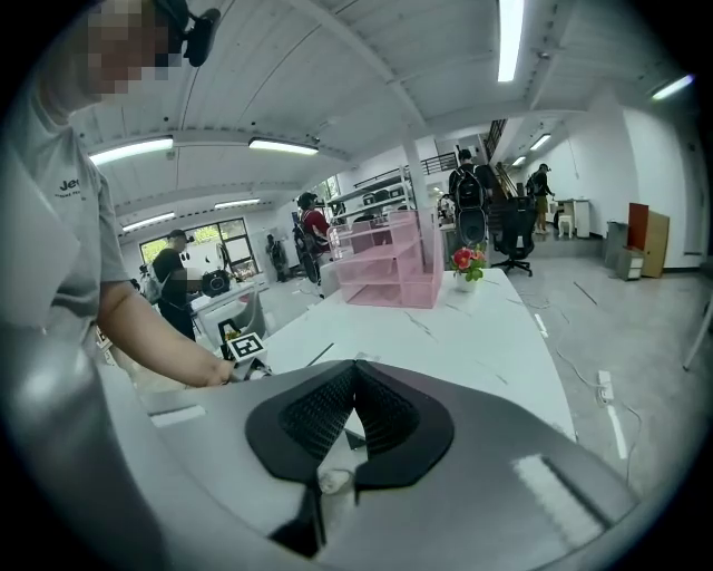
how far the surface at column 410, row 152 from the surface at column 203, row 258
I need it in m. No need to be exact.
That's roughly 6.6 m.
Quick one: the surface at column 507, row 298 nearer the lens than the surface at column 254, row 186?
Yes.
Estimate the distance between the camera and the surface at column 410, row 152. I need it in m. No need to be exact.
Roughly 2.8 m from the viewpoint.
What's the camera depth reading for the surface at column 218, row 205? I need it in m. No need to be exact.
Depth: 3.3 m.
